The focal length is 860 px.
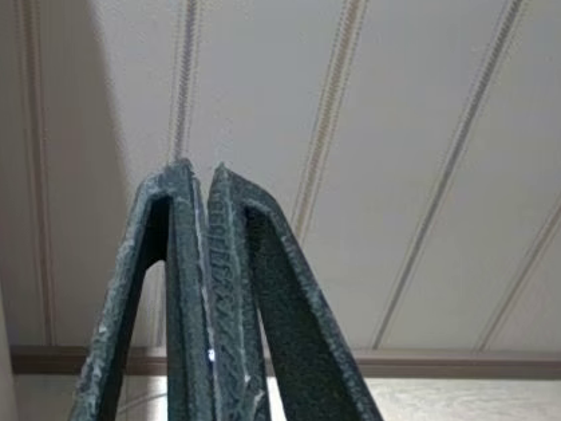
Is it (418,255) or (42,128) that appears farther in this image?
(418,255)

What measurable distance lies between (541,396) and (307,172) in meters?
0.509

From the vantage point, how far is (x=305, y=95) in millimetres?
744

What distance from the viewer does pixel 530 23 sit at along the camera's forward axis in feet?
2.340

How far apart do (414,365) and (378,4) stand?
52.1 cm

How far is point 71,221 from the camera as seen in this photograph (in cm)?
80.8

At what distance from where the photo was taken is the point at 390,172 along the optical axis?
823 mm

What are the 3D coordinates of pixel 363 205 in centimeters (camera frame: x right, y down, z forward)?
(7.6, -0.5, 85.4)

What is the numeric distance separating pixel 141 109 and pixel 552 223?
1.418 ft

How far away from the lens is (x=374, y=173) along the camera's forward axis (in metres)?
0.823

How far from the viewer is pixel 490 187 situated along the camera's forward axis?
2.794 feet

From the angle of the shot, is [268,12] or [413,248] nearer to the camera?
[268,12]

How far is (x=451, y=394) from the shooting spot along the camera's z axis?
1.107m

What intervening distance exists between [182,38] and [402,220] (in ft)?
1.021

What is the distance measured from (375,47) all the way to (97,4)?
8.78 inches

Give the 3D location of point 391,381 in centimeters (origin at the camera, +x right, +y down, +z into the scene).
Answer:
(13.3, 21.1, 110.2)

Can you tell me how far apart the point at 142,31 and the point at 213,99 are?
0.093 metres

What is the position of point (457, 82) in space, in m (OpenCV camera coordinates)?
(0.142, -0.105, 0.748)

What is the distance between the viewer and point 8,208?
30.63 inches

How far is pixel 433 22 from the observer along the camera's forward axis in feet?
2.296
